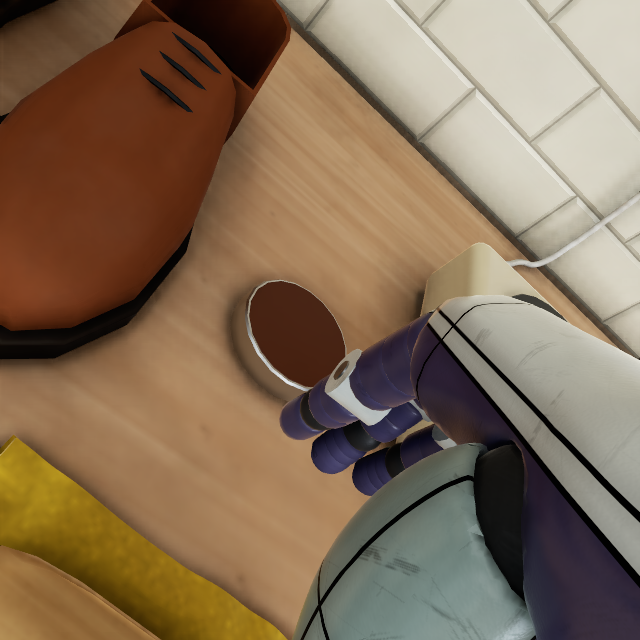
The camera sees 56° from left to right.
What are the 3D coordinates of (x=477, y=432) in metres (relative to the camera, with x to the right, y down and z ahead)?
(0.025, 0.018, 0.094)

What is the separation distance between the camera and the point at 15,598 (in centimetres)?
16.3

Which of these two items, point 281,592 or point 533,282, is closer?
point 281,592

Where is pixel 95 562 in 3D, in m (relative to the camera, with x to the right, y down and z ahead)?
(-0.081, 0.088, 0.216)

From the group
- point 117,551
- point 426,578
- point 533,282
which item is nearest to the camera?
point 426,578

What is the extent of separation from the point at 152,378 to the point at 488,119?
1.446 feet

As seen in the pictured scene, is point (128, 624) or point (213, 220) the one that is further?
point (213, 220)

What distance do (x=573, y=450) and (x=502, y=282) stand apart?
0.356m

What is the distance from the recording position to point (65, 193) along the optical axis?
0.765ft

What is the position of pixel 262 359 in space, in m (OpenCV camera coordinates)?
(-0.029, 0.020, 0.302)

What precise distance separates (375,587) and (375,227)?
0.405 m

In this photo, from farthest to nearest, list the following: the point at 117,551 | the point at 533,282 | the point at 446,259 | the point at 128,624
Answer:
the point at 533,282 > the point at 446,259 > the point at 117,551 > the point at 128,624

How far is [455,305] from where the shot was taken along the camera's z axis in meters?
0.124

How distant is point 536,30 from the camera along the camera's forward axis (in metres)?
0.515

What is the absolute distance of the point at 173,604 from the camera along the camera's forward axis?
0.738 ft

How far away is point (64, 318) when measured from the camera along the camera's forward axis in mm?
235

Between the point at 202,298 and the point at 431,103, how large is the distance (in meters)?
0.367

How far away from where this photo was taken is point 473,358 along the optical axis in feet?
0.339

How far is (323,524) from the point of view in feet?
0.968

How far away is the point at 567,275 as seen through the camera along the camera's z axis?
25.99 inches

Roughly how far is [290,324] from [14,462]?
0.507ft

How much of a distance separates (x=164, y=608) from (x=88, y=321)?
0.383 ft

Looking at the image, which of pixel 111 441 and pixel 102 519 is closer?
pixel 102 519
